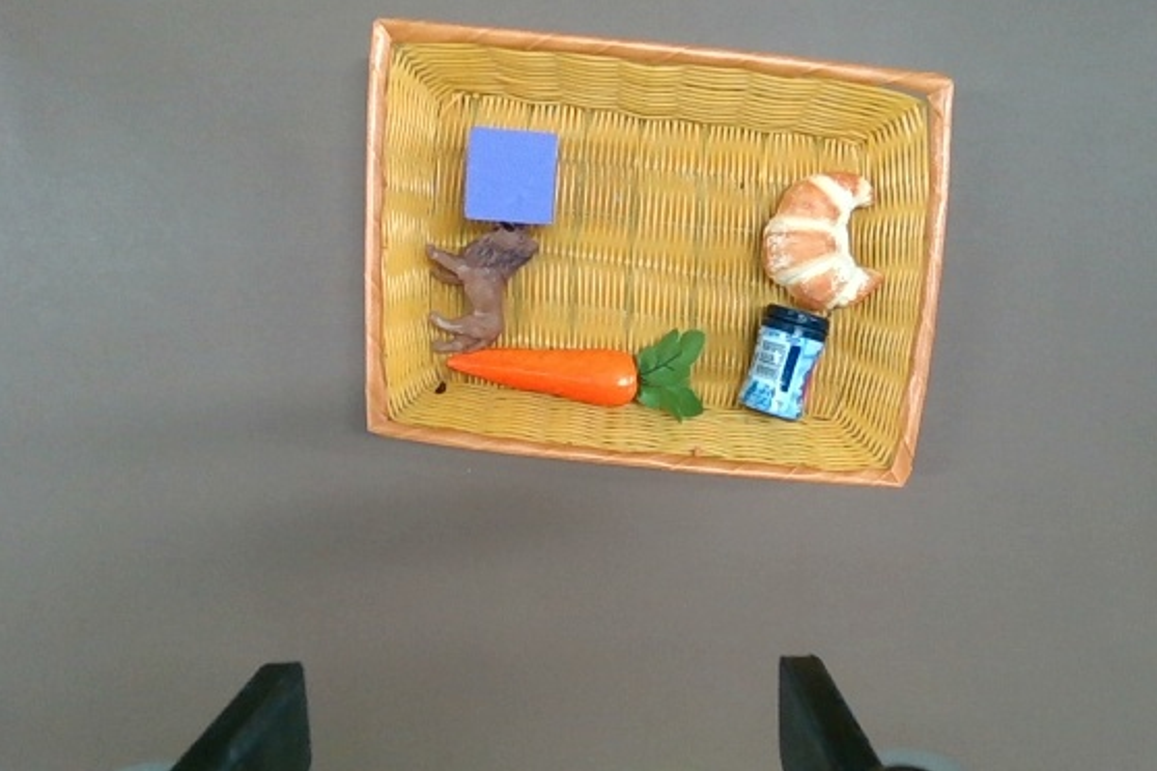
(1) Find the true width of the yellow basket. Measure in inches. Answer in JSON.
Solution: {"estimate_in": 15}
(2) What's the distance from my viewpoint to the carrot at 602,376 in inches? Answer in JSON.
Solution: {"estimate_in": 23}
